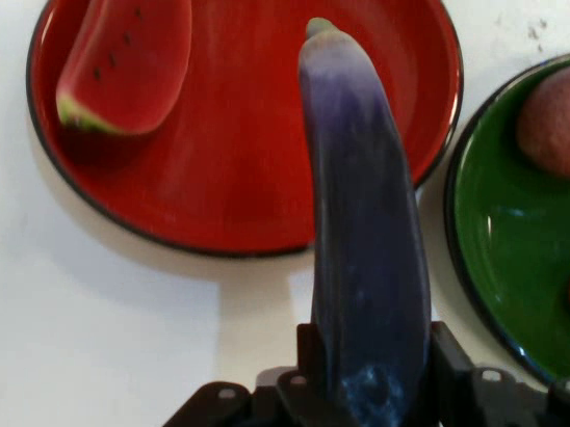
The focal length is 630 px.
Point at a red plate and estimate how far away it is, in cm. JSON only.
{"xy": [237, 187], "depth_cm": 36.0}
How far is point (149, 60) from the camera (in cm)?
34.1
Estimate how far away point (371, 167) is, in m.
0.17
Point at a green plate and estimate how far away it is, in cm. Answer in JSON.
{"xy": [496, 230], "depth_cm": 35.2}
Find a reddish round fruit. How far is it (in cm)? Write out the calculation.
Pixel: (556, 121)
Opposite edges: (552, 74), (552, 172)
Span in the image = 172 − 74 = 98 px
True span ≈ 5.4 cm
Depth = focal length × true span ÷ span in the image = 630 × 5.4 ÷ 98 = 34.7 cm
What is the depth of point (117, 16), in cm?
31.4
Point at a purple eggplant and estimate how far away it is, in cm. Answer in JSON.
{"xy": [365, 249], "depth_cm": 16.3}
